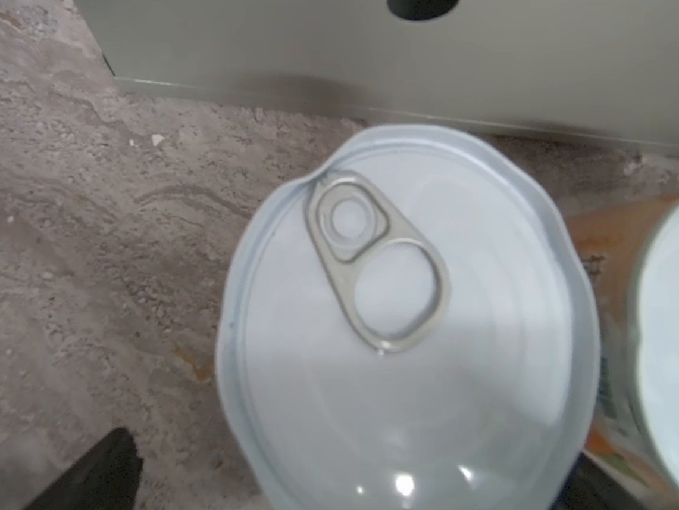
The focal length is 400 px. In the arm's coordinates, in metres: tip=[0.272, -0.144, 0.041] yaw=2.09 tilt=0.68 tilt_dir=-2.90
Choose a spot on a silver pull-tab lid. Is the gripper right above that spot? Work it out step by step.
Silver pull-tab lid: pixel (357, 223)
Spot straight below the gripper: (325, 450)
Error right in the picture ≈ 0.000 m
Error up in the picture ≈ 0.045 m
Picture right, in the arm's axes = (cos(yaw), sin(yaw)) = (cos(2.09), sin(2.09)) = (-0.496, 0.868)
Picture up, in the arm's axes = (-sin(yaw), cos(yaw)) = (-0.868, -0.496)
Move = error right × picture right + error up × picture up = 0.000 × (-0.496, 0.868) + 0.045 × (-0.868, -0.496) = (-0.039, -0.022) m
New position = tip + move = (0.272, -0.144) + (-0.039, -0.022) = (0.233, -0.166) m
Distance to move = √((-0.039)² + (-0.022)²) = 0.045 m
Lined up (within 0.02 m)? 0.045 ≥ 0.02, so no
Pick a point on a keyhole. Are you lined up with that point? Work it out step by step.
Keyhole: pixel (409, 2)
Spot straight below the gripper: (325, 450)
Error right in the picture ≈ 0.017 m
Error up in the picture ≈ 0.098 m
Picture right, in the arm's axes = (cos(yaw), sin(yaw)) = (cos(2.09), sin(2.09)) = (-0.496, 0.868)
Picture up, in the arm's axes = (-sin(yaw), cos(yaw)) = (-0.868, -0.496)
Move = error right × picture right + error up × picture up = 0.017 × (-0.496, 0.868) + 0.098 × (-0.868, -0.496) = (-0.093, -0.034) m
New position = tip + move = (0.272, -0.144) + (-0.093, -0.034) = (0.179, -0.178) m
Distance to move = √((-0.093)² + (-0.034)²) = 0.099 m
Lined up (within 0.02 m)? 0.099 ≥ 0.02, so no
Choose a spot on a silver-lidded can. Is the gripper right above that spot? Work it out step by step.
Silver-lidded can: pixel (409, 335)
Spot straight below the gripper: (325, 450)
Error right in the picture ≈ 0.010 m
Error up in the picture ≈ 0.025 m
Picture right, in the arm's axes = (cos(yaw), sin(yaw)) = (cos(2.09), sin(2.09)) = (-0.496, 0.868)
Picture up, in the arm's axes = (-sin(yaw), cos(yaw)) = (-0.868, -0.496)
Move = error right × picture right + error up × picture up = 0.010 × (-0.496, 0.868) + 0.025 × (-0.868, -0.496) = (-0.027, -0.004) m
New position = tip + move = (0.272, -0.144) + (-0.027, -0.004) = (0.245, -0.148) m
Distance to move = √((-0.027)² + (-0.004)²) = 0.027 m
Lined up (within 0.02 m)? 0.027 ≥ 0.02, so no
